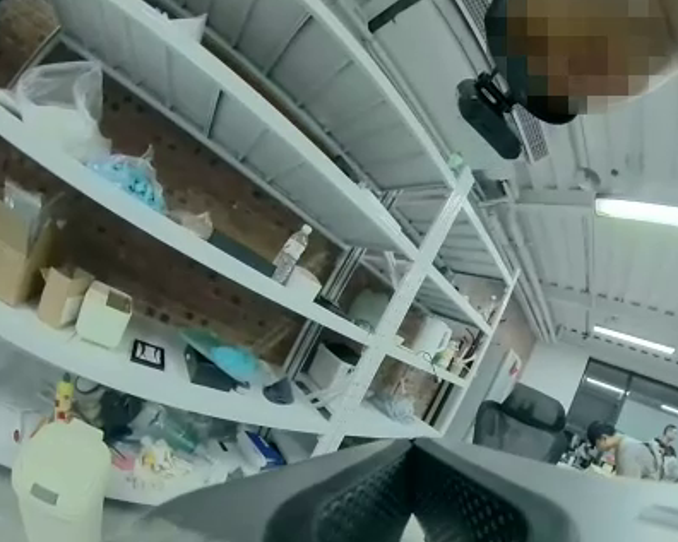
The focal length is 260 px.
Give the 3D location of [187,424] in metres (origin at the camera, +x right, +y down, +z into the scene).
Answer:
(-0.677, 0.621, 0.958)

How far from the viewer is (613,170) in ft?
3.76

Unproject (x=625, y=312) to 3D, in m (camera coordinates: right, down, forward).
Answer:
(3.337, 0.386, 1.856)

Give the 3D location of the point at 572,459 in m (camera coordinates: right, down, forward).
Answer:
(3.695, 3.090, 2.425)

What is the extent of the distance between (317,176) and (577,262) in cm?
292.0

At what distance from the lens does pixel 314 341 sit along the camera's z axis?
149.4 centimetres

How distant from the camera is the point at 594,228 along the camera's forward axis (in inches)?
64.18

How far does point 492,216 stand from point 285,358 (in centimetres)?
200.3

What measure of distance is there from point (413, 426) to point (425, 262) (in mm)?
1023

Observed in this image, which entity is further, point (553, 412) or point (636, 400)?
point (636, 400)

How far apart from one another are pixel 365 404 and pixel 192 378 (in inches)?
39.51

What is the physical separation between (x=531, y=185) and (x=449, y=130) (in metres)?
0.94

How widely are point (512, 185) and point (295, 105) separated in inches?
66.12

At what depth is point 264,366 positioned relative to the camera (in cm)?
127.5

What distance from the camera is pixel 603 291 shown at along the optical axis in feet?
6.89

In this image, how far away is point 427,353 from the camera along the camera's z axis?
1.28 meters

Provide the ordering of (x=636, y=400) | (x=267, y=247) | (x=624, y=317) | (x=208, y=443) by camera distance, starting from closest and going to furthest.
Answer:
(x=208, y=443)
(x=267, y=247)
(x=624, y=317)
(x=636, y=400)

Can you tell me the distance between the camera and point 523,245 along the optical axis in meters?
2.02

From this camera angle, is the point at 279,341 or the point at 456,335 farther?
the point at 456,335

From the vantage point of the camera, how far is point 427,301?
71.72 inches

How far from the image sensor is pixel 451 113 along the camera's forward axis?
4.905 ft

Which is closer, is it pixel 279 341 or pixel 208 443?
pixel 208 443

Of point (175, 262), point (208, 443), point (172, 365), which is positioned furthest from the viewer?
point (175, 262)
